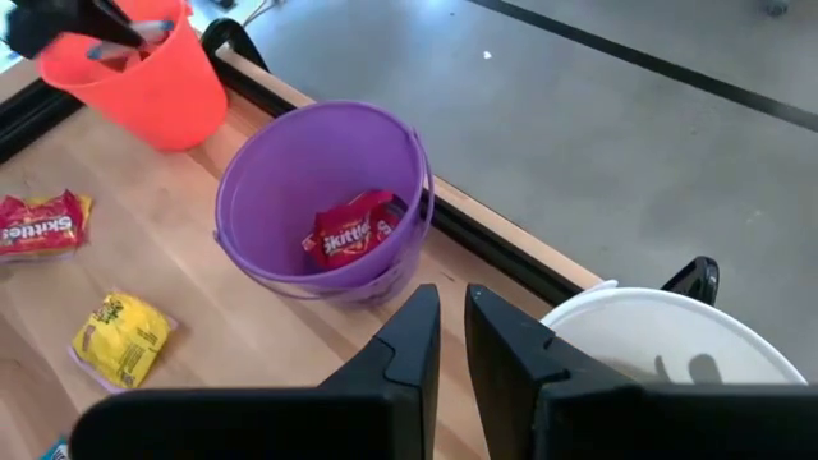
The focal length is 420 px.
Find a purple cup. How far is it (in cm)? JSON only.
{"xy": [320, 202], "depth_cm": 37.9}
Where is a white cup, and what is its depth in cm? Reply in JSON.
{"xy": [665, 339], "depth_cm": 24.4}
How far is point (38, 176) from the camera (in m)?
0.49
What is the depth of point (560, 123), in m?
1.48
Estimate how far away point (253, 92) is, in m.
0.49
